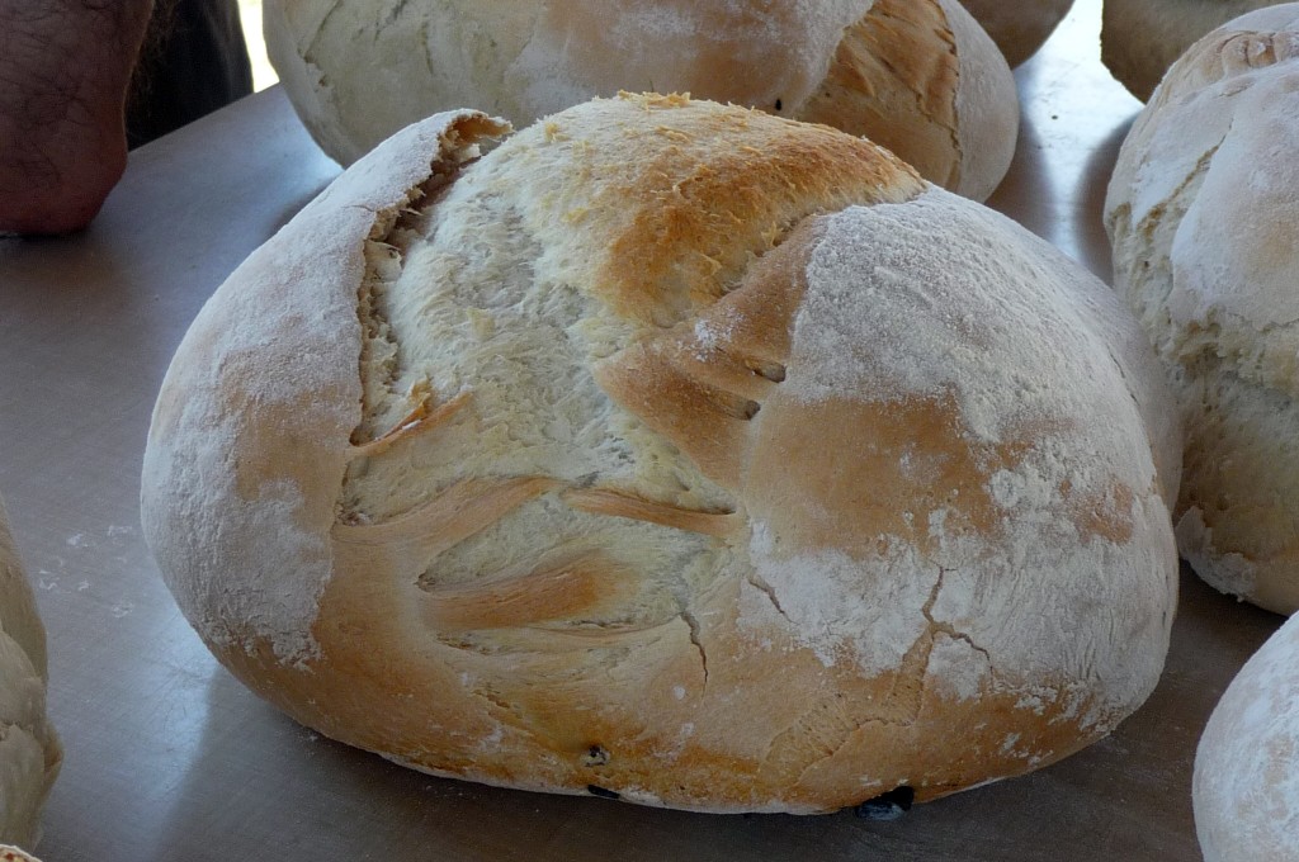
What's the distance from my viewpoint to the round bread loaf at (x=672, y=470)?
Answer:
646 millimeters.
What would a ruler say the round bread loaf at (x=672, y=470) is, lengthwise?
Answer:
310 millimeters.
